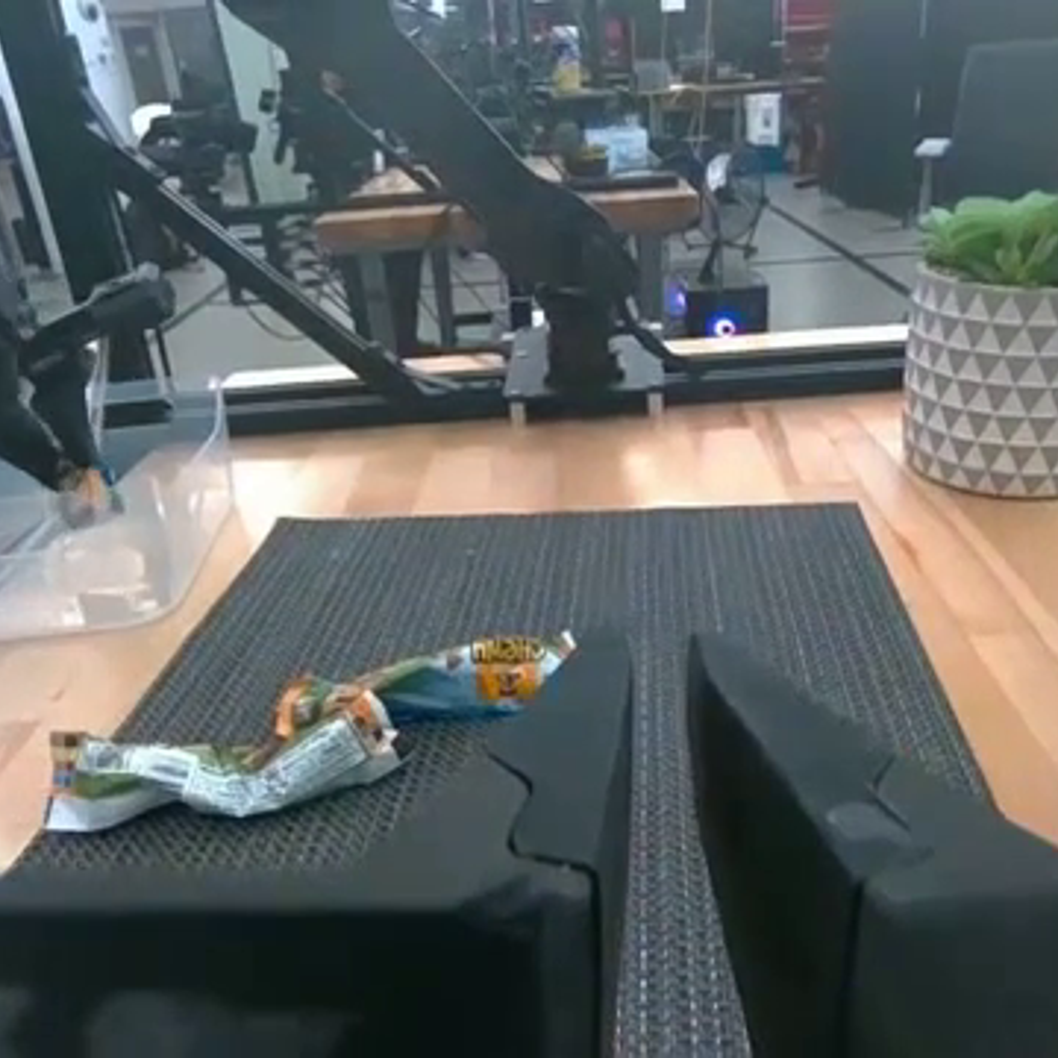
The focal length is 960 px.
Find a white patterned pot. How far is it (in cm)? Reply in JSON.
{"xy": [1024, 354], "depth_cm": 52.4}
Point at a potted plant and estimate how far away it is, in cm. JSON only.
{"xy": [1035, 283], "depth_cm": 52.9}
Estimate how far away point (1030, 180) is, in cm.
335.9
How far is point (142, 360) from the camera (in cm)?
74.6
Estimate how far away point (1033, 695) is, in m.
0.399
